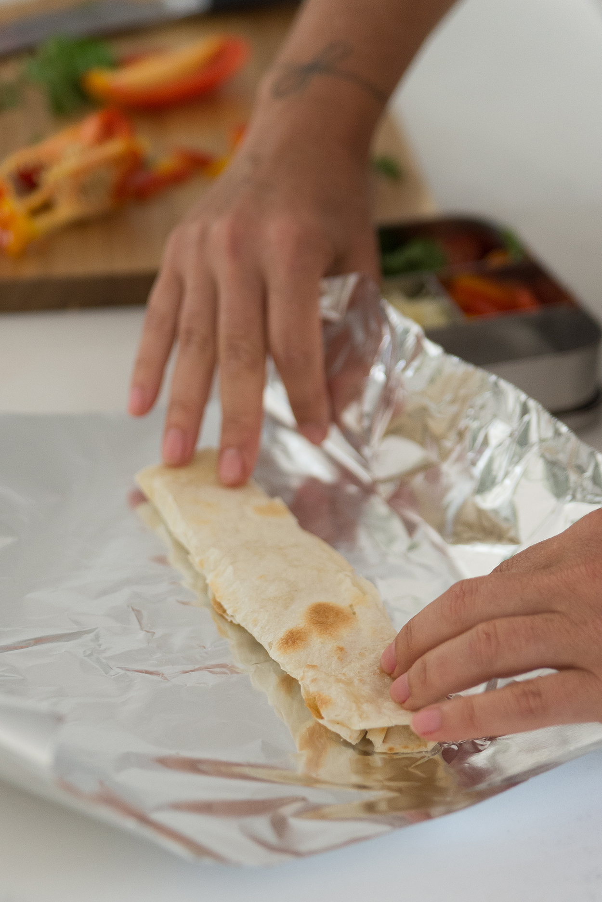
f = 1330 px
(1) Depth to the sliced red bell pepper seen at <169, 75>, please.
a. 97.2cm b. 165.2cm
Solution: a. 97.2cm
